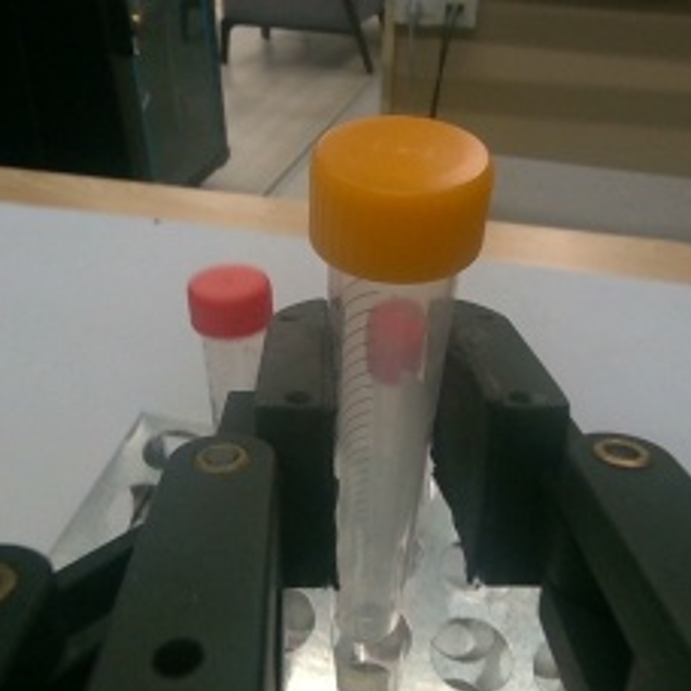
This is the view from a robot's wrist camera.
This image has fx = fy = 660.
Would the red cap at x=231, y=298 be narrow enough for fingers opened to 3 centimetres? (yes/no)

Yes

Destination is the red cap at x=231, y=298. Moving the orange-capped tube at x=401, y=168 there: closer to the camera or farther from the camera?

Farther

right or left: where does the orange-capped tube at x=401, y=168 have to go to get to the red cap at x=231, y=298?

Left

